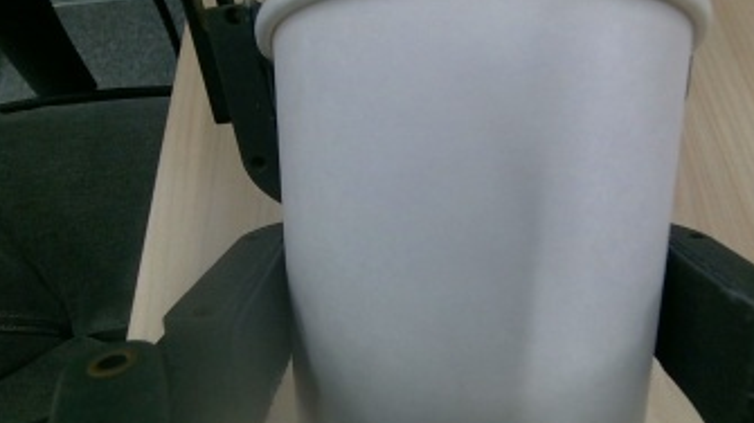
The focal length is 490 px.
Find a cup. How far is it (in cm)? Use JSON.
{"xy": [485, 68], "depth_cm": 5.9}
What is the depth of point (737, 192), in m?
0.24
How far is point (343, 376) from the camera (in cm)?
7.3
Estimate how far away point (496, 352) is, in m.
0.07
